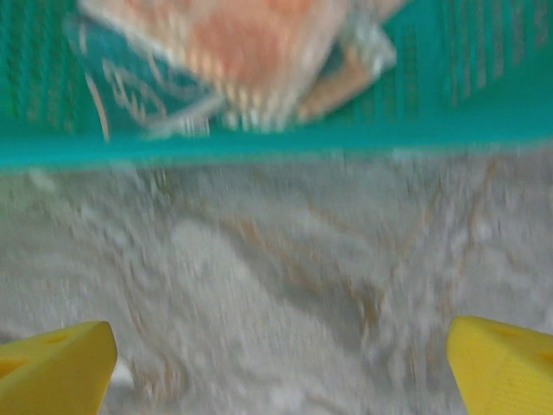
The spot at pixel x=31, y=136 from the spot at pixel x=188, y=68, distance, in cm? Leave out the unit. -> 12.7
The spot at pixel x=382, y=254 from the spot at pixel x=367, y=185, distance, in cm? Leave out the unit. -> 5.0
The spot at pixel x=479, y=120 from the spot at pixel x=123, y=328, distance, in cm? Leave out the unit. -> 27.7
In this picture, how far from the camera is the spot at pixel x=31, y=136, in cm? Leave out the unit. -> 24.3
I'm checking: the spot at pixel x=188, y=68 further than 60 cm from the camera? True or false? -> false
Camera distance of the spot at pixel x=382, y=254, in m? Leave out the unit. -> 0.235
